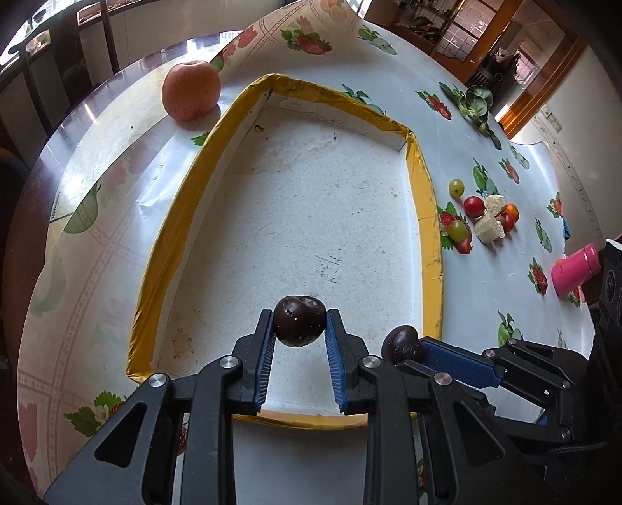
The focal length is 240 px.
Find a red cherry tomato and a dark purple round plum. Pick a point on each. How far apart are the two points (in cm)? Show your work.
Red cherry tomato: at (473, 206), depth ≈ 25.2 cm
Dark purple round plum: at (299, 321), depth ≈ 10.7 cm
Offset across the image ≈ 25.0 cm
Depth offset = 25.2 - 10.7 = 14.5 cm
Distance = √(offset across the image² + depth offset²) = √(25.0² + 14.5²) = 28.9 cm
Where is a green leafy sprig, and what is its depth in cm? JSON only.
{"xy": [476, 103], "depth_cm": 35.5}
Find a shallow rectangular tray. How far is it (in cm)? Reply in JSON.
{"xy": [426, 218], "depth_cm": 19.6}
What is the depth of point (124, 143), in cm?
22.5
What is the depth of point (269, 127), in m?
0.227
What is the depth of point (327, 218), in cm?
20.1
